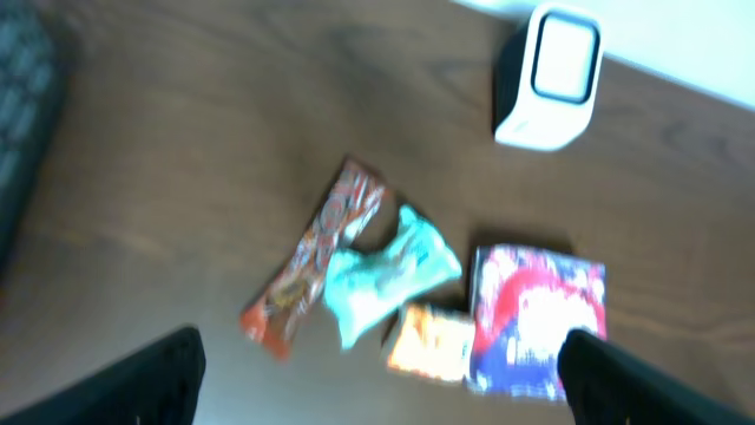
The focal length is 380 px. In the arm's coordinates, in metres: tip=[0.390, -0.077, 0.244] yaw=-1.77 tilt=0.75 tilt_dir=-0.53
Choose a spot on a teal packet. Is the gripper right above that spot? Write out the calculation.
Teal packet: pixel (373, 281)
Going straight down, the gripper lands at: (296, 320)
Gap right in the image ≈ 0.058 m
Gap up in the image ≈ 0.031 m
Image right, in the arm's axes = (cos(yaw), sin(yaw)) = (cos(-1.77), sin(-1.77)) = (-0.198, -0.980)
Image up, in the arm's axes = (-sin(yaw), cos(yaw)) = (0.980, -0.198)
Move = gap right × image right + gap up × image up = 0.058 × (-0.198, -0.980) + 0.031 × (0.980, -0.198) = (0.019, -0.063) m
New position = tip + move = (0.390, -0.077) + (0.019, -0.063) = (0.409, -0.140) m
Distance to move = √(0.019² + (-0.063)²) = 0.066 m
Lined up (within 0.02 m)? 0.066 ≥ 0.02, so no
